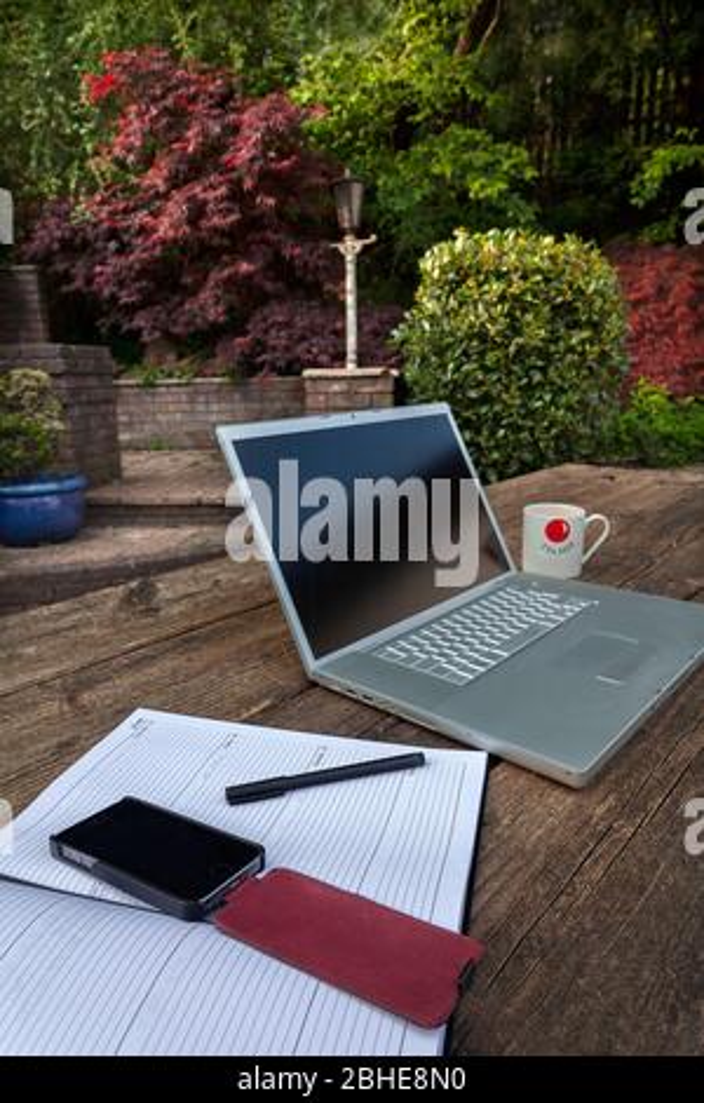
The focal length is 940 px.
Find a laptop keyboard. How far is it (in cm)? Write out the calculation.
Location: (482, 632)
Opposite edges: (378, 658), (592, 601)
Size in the image = √((592 − 378)² + (658 − 601)²) = 221 px
Actual size ≈ 18.8 cm
Distance from the camera = focal length × actual size / size in the image = 940 × 18.8 / 221 = 80.0 cm
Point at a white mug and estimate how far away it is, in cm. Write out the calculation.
Location: (559, 538)
Opposite edges: (524, 555), (604, 517)
Size in the image = √((604 − 524)² + (555 − 517)²) = 89 px
Actual size ≈ 9.2 cm
Distance from the camera = focal length × actual size / size in the image = 940 × 9.2 / 89 = 97.2 cm
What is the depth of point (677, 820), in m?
0.568
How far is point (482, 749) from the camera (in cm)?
63.6
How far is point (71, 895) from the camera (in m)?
0.509
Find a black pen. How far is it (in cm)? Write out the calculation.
Location: (320, 777)
Opposite edges: (226, 796), (423, 756)
Size in the image = √((423 − 226)² + (796 − 756)²) = 201 px
Actual size ≈ 12.5 cm
Distance from the camera = focal length × actual size / size in the image = 940 × 12.5 / 201 = 58.5 cm
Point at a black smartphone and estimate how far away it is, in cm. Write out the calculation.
Location: (160, 857)
Opposite edges: (52, 836), (256, 871)
Size in the image = √((256 − 52)² + (871 − 836)²) = 207 px
Actual size ≈ 11.4 cm
Distance from the camera = focal length × actual size / size in the image = 940 × 11.4 / 207 = 51.8 cm
